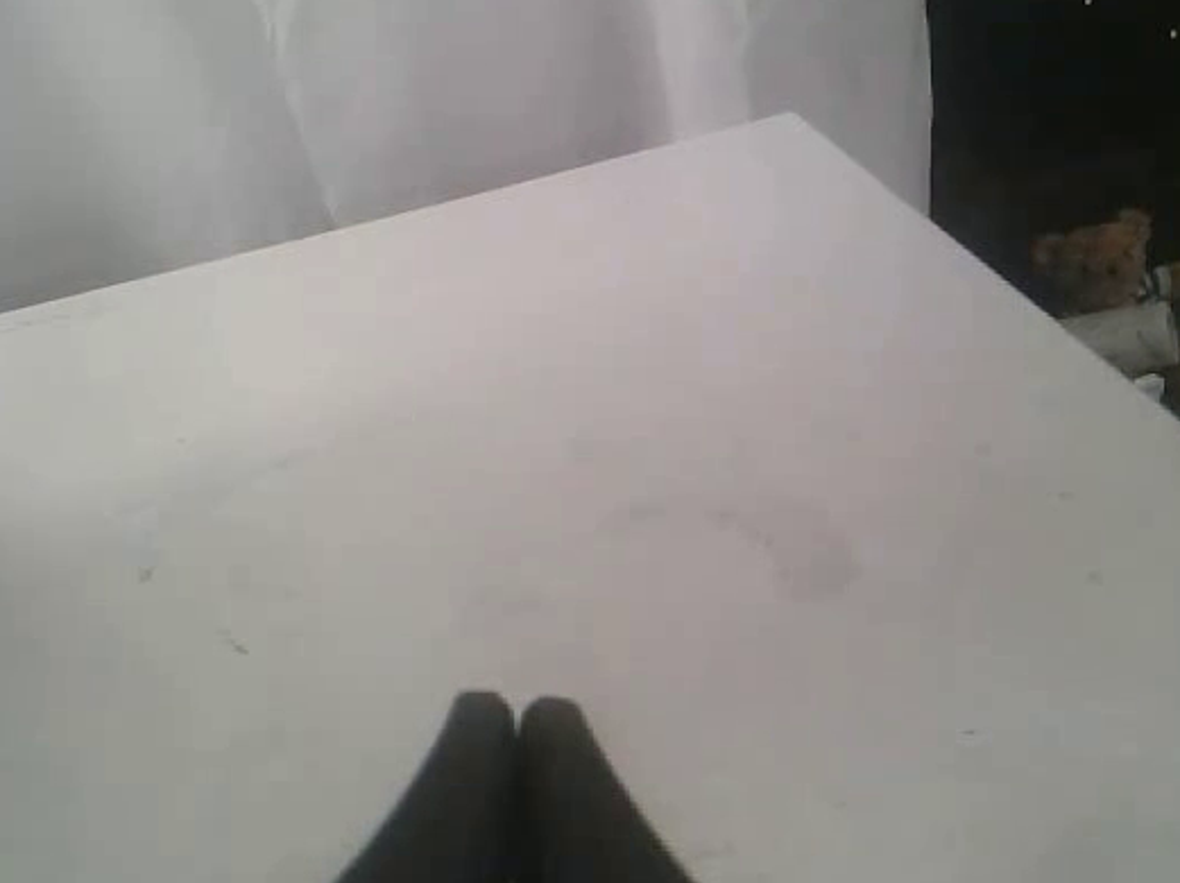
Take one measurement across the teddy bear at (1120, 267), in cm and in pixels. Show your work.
True size ≈ 11.3 cm
Edges: (1114, 220), (1126, 305)
Size in the image = √((1126 − 1114)² + (305 − 220)²) = 86 px
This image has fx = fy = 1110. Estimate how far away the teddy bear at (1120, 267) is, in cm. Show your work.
Depth = focal length × true size ÷ size in the image = 1110 × 11.3 ÷ 86 = 145.8 cm
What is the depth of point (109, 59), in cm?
68.9
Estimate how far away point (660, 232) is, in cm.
59.8
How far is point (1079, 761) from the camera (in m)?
0.294
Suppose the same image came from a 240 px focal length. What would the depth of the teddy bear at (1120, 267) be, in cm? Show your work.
Depth = focal length × true size ÷ size in the image = 240 × 11.3 ÷ 86 = 31.5 cm
